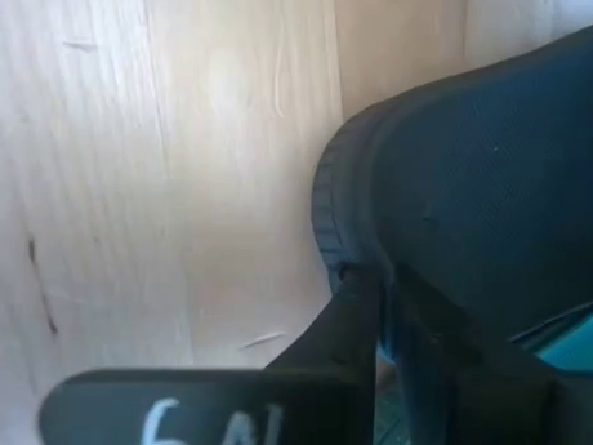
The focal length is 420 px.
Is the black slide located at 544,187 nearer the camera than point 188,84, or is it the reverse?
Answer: point 188,84
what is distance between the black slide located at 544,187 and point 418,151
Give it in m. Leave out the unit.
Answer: 0.061
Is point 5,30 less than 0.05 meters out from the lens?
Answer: no
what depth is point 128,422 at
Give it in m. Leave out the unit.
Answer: 0.036
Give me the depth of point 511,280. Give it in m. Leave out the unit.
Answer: 0.145
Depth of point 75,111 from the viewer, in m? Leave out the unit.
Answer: 0.084
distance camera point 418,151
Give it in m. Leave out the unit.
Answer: 0.124
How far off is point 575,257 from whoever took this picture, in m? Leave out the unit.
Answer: 0.156
